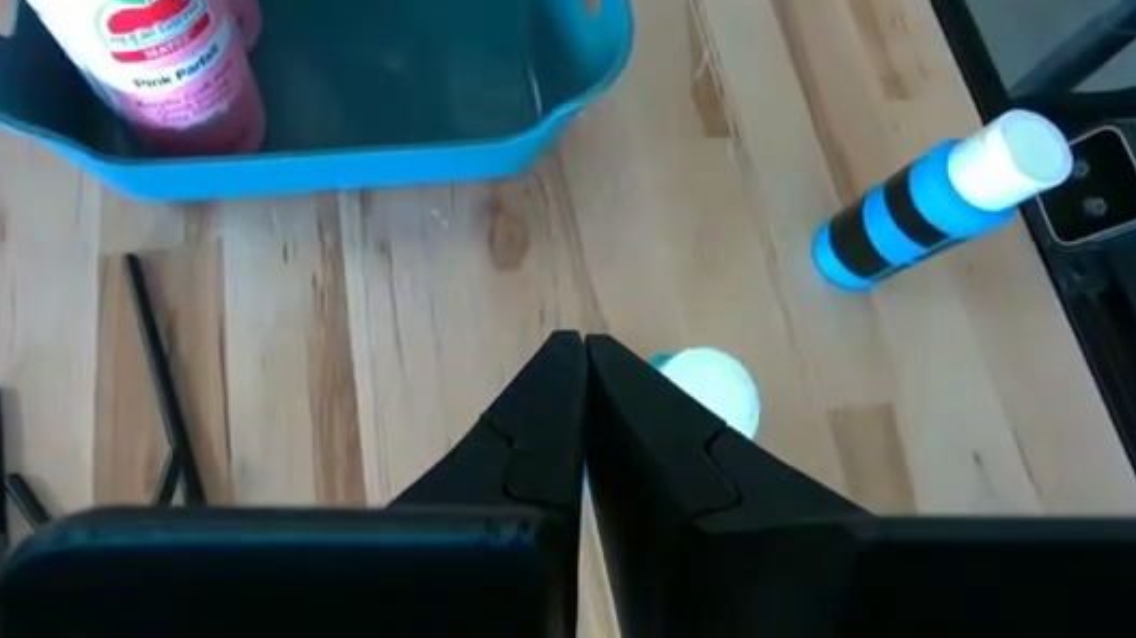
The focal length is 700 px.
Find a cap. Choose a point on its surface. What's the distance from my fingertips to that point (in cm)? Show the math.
Where the fingertips would meet: pixel (586, 378), depth: about 11.0 cm
Cap: pixel (1014, 160), depth: about 21.4 cm
Forward = object depth - fingertip depth = 21.4 - 11.0 = 10.4 cm
Right of the fingertips: about 14.2 cm
Down from the fingertips: about -4.9 cm
Total distance = sqrt(forward^2 + right^2 + down^2) = sqrt(10.4^2 + 14.2^2 + (-4.9)^2) = 18.3 cm
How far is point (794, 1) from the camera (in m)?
0.36
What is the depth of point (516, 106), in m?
0.30
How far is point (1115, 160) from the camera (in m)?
0.29
